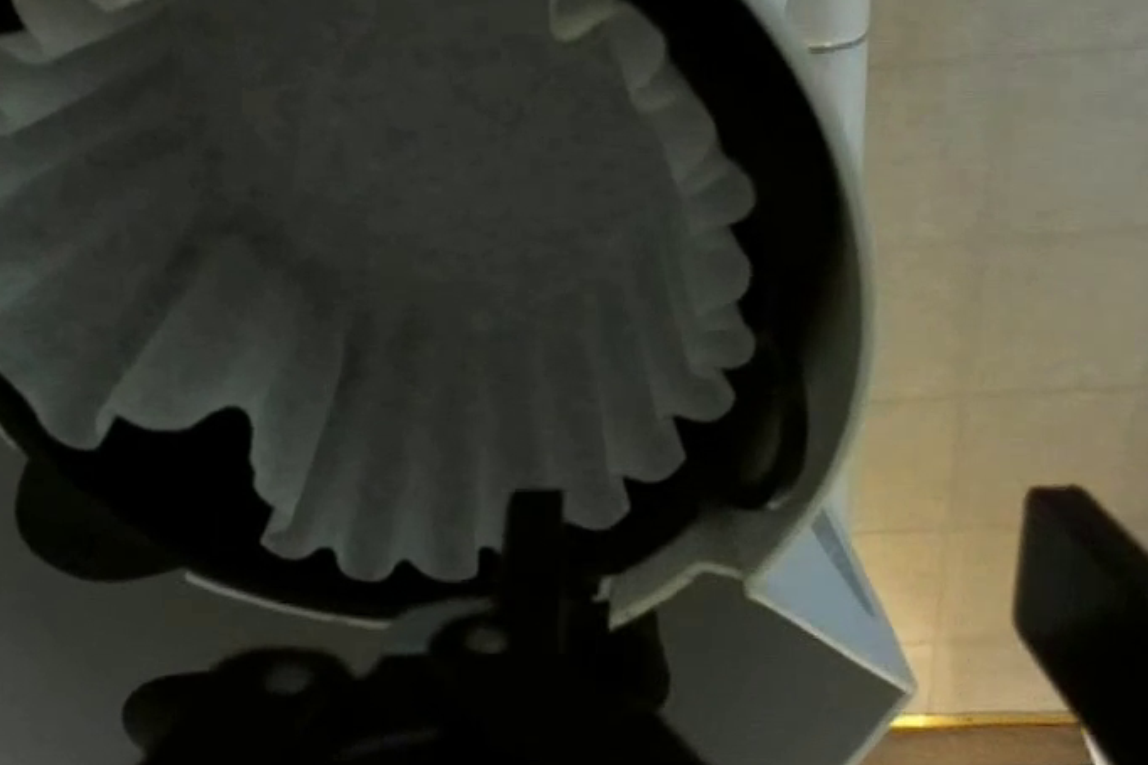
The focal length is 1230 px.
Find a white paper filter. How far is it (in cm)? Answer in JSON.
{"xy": [362, 192], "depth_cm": 23.5}
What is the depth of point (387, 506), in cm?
22.3
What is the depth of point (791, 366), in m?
0.179
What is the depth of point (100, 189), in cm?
20.4
